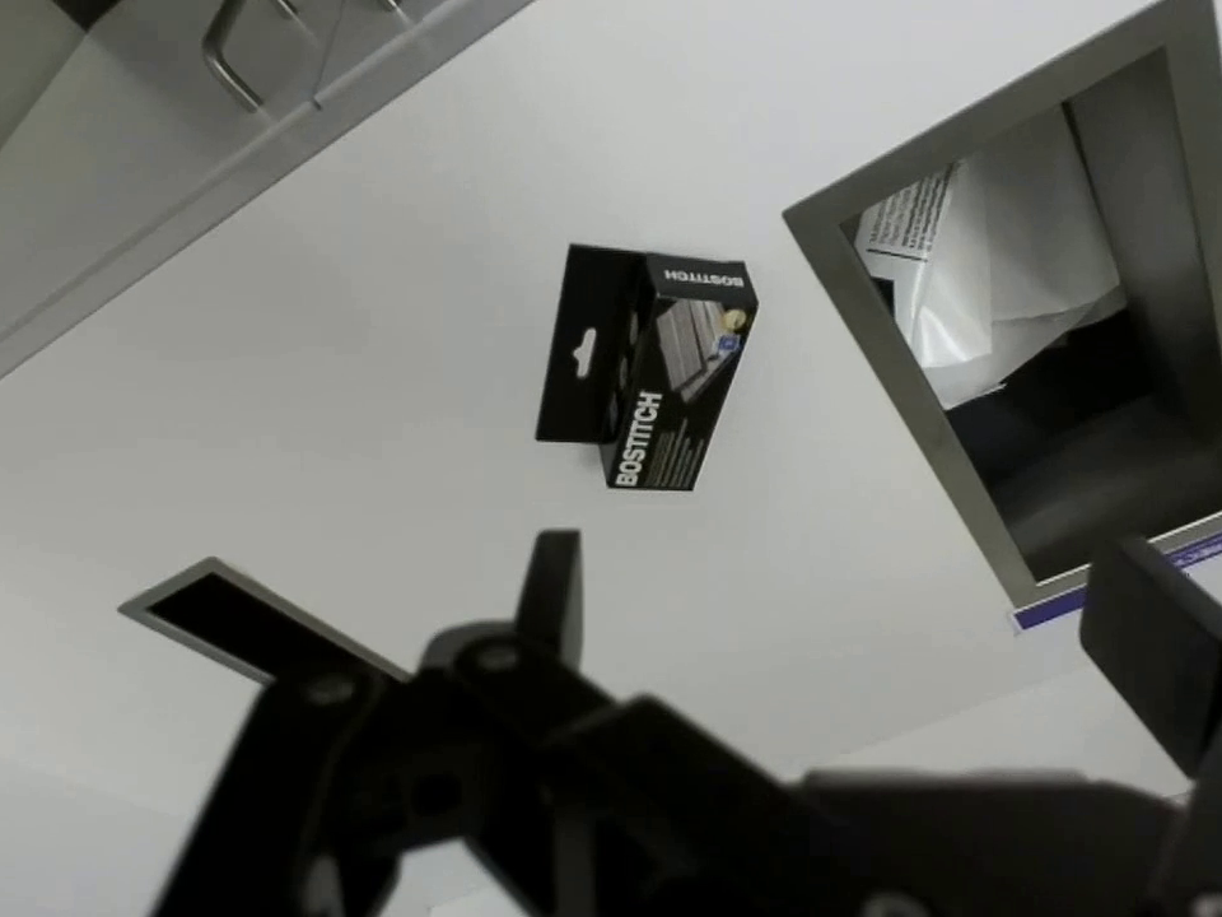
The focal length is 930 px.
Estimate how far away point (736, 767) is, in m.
0.089
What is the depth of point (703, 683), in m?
0.622
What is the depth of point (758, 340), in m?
0.412
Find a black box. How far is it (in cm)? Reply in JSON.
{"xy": [654, 310], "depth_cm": 35.3}
